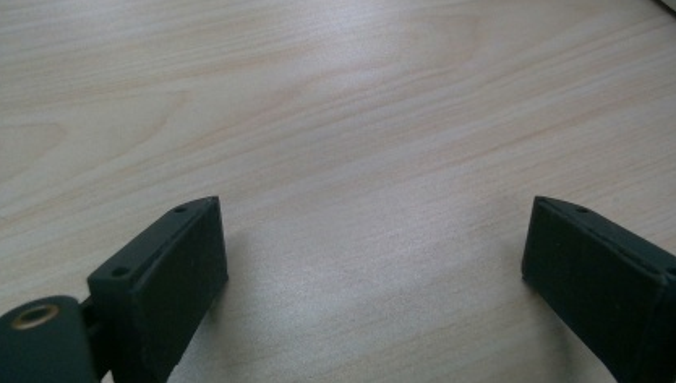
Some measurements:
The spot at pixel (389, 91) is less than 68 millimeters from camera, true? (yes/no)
No
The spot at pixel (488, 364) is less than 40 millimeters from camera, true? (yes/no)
No
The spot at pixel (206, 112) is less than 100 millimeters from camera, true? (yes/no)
No
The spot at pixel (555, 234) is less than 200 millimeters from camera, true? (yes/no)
Yes
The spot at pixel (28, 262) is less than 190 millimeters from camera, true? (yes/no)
Yes
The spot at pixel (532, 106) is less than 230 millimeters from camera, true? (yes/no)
Yes
